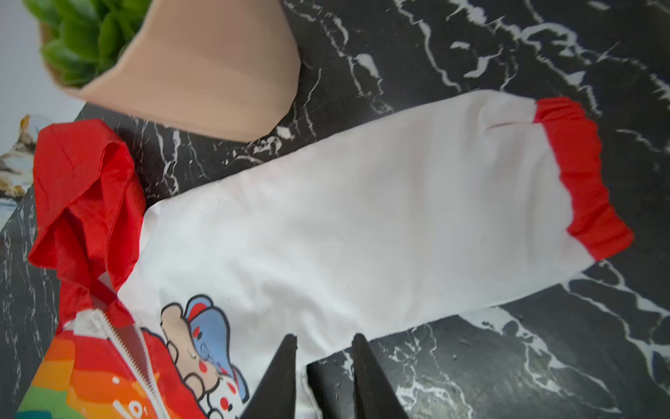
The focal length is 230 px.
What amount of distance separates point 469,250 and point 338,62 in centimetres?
16.8

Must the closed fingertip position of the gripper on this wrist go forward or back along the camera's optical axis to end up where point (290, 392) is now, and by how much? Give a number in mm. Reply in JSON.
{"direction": "back", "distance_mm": 19}

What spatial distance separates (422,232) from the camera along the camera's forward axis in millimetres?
154

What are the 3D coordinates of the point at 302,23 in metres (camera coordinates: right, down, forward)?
(-0.021, -0.160, 0.214)

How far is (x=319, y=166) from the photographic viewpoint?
190 mm

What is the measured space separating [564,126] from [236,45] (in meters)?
0.19

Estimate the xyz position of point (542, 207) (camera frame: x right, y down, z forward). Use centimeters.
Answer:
(11.8, -0.2, 12.7)

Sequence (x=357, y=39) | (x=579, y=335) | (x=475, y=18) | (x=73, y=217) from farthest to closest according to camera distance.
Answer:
(x=73, y=217) → (x=357, y=39) → (x=475, y=18) → (x=579, y=335)

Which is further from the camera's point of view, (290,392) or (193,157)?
(193,157)

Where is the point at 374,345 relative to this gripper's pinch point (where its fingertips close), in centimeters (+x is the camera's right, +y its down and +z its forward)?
(3.5, 4.1, 7.7)

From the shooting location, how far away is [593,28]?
0.14 m

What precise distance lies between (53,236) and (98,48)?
1.084 feet

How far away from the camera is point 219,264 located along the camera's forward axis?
0.22 meters

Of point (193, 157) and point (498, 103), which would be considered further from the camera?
point (193, 157)

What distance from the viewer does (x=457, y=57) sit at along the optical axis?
0.532 ft

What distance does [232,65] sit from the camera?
5.37 inches

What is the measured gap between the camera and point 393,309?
15.9 centimetres

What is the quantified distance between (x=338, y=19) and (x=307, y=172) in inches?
4.92

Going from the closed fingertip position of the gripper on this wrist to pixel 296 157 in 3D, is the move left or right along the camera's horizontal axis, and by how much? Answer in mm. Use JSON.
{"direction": "left", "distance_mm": 25}

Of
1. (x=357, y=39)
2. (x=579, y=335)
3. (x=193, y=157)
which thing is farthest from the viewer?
(x=193, y=157)

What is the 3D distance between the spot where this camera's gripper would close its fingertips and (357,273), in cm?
8.1

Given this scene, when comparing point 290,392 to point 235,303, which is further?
point 235,303

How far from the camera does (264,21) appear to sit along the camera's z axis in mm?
143

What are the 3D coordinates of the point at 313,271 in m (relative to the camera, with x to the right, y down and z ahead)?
(-0.010, 0.044, 0.187)

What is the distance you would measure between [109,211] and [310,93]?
10.78 inches

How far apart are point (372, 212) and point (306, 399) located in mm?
139

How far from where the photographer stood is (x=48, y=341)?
0.37m
